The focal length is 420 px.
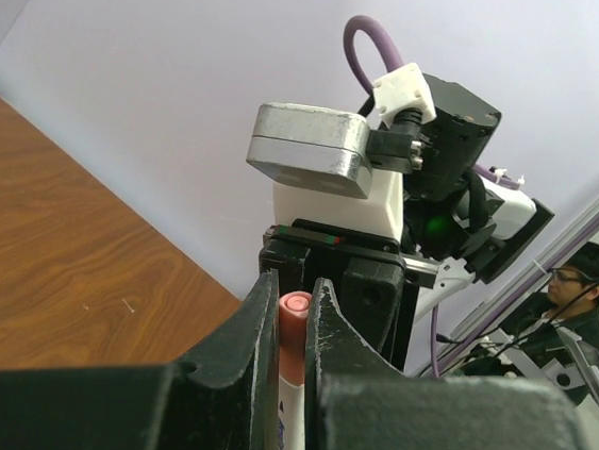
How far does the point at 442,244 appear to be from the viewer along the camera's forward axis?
0.29m

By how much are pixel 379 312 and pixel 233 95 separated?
0.68 m

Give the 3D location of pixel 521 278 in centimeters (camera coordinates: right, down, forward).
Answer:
(41.9, 10.0, 75.8)

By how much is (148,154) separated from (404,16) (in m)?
0.54

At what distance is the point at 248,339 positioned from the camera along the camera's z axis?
0.09 m

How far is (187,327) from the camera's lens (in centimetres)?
61.1

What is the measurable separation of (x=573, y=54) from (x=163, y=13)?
2.373 ft

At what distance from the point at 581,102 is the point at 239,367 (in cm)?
81.9

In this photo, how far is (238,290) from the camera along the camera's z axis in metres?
0.86

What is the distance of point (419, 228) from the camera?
27.4 centimetres

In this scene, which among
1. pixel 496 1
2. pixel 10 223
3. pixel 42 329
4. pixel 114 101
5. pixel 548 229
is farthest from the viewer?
pixel 114 101

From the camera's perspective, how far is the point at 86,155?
0.83 m

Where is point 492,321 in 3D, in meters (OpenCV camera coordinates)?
(0.370, 0.186, 0.777)

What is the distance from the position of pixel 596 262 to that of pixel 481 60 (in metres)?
1.06

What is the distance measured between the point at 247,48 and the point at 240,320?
73.5cm

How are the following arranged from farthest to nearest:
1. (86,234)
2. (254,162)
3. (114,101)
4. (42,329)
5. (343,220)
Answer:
(114,101), (86,234), (42,329), (343,220), (254,162)

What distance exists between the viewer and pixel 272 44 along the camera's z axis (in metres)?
0.74

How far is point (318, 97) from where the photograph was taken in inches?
29.64

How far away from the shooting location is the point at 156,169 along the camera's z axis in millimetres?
822

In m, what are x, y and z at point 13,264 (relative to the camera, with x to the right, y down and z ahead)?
(-0.319, 0.044, 0.474)

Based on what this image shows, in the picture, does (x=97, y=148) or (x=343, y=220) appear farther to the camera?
(x=97, y=148)

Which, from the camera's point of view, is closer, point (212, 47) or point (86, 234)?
point (86, 234)

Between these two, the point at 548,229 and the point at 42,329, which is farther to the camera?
the point at 548,229
